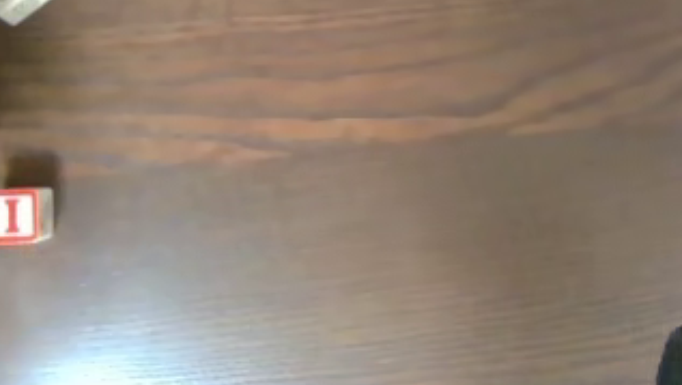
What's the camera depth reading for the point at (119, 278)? 42.4 cm
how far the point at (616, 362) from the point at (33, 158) 38.5 cm
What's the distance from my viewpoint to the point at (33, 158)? 41.6 cm
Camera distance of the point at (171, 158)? 42.6 cm
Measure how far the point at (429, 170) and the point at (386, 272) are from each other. 6.8 cm
